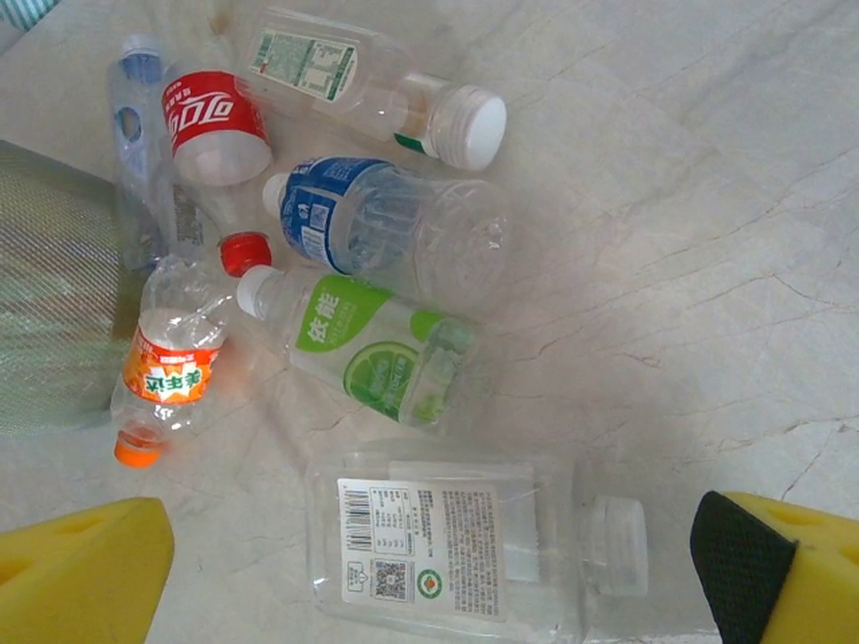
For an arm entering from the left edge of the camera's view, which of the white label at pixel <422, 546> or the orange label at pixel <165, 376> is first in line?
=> The orange label.
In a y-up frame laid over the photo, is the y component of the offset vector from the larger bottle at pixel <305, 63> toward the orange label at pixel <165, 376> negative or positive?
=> Negative.
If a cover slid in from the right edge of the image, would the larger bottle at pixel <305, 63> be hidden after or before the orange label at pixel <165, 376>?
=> Before.
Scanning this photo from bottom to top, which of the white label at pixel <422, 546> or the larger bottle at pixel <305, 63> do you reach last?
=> The larger bottle.
